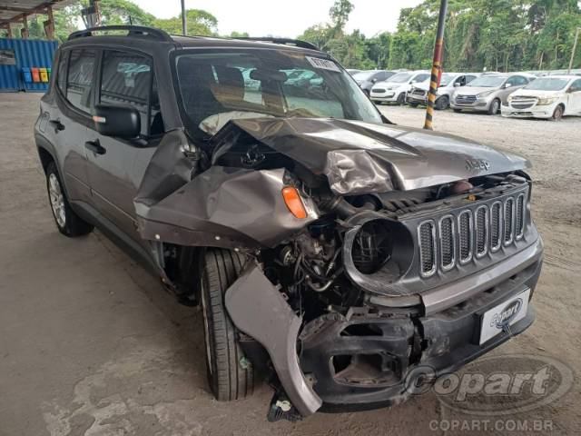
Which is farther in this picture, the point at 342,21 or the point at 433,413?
the point at 342,21

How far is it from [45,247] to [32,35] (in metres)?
52.0

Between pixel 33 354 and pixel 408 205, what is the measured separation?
2307mm

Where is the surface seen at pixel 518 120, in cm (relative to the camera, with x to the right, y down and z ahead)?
(728, -311, 1466)

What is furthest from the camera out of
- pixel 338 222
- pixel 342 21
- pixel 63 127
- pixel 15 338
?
pixel 342 21

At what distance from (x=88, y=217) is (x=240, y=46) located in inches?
73.0

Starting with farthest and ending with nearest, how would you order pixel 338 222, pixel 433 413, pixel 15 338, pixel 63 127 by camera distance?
1. pixel 63 127
2. pixel 15 338
3. pixel 433 413
4. pixel 338 222

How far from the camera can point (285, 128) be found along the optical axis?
213cm

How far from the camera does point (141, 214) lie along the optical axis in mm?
2271

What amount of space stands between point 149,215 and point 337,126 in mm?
1019

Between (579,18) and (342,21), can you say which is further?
(342,21)

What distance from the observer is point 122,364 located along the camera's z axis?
261 cm

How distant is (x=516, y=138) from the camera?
10.6 m

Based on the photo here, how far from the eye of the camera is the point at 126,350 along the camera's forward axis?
9.00 feet

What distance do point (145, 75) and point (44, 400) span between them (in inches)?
74.1

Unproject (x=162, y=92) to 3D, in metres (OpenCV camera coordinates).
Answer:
(-0.73, -0.72, 2.62)

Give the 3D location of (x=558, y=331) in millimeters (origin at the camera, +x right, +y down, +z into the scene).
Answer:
(1723, 732, 2955)

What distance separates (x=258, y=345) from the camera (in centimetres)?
197

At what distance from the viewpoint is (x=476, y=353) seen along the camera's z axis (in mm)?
2117

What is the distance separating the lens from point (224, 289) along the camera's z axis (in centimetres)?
211

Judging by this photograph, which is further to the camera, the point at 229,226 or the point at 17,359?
the point at 17,359

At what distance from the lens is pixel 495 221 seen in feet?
7.45

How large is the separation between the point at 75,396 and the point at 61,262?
1.86 metres
